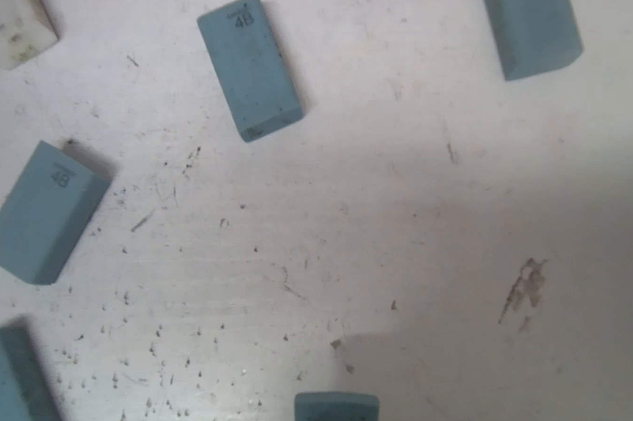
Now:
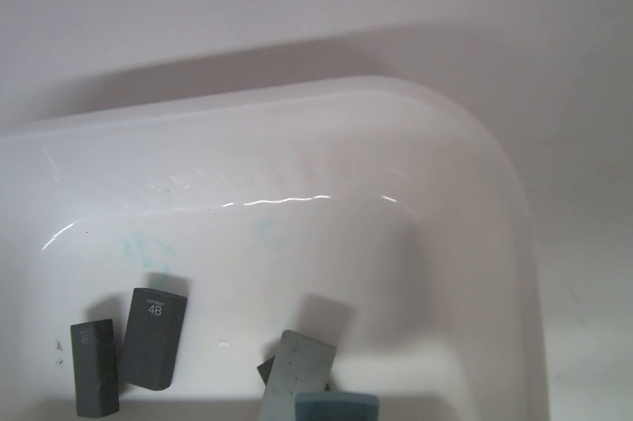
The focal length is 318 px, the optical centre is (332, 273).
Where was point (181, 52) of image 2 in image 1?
out of view
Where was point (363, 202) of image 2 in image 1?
out of view
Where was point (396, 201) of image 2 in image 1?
out of view
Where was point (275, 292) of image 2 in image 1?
out of view
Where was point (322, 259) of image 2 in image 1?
out of view
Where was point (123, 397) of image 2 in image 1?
out of view
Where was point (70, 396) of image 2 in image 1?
out of view
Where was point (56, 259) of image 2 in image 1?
out of view
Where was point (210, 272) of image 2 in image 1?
out of view
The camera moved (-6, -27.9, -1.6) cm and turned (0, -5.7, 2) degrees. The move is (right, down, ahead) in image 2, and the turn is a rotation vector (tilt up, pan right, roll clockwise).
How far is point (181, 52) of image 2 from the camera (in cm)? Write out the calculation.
Same point in image 1: out of view, so can't triangulate
Depth by eye ≈ 17.8 cm
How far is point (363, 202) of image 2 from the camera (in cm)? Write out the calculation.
Same point in image 1: out of view, so can't triangulate
Depth by eye ≈ 15.4 cm
